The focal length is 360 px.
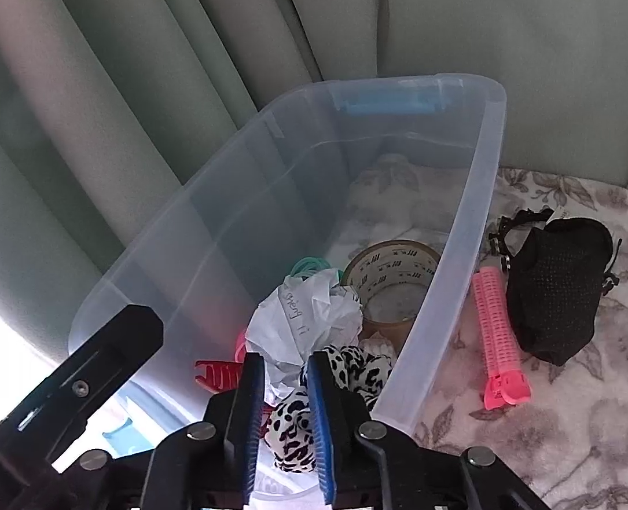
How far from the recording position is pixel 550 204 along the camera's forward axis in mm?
324

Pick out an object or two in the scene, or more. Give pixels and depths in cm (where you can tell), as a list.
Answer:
- floral cloth (623, 411)
- crumpled paper ball (304, 318): 20.4 cm
- red clip (217, 373): 23.1 cm
- pink hair roller (498, 330): 22.6 cm
- tape roll (392, 277): 31.5 cm
- clear plastic bin (478, 186)

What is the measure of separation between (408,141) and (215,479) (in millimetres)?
298

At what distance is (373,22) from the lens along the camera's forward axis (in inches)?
11.61

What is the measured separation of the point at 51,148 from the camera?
0.593ft

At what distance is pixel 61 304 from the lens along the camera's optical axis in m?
0.183

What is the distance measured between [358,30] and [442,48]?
8.6cm

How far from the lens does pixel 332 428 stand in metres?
0.081

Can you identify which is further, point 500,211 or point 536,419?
point 500,211

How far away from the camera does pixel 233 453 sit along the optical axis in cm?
7.1

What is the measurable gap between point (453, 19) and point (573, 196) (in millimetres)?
223

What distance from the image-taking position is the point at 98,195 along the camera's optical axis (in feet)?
0.676

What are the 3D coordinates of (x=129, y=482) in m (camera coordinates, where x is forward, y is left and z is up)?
(0.060, 0.040, -0.051)

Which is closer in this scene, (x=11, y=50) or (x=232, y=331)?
(x=11, y=50)

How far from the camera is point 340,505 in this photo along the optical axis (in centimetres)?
6.5

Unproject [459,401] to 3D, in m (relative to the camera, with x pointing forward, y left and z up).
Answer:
(0.236, -0.111, -0.108)

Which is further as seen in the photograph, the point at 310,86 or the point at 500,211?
the point at 500,211

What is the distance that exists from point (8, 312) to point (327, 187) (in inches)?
12.41
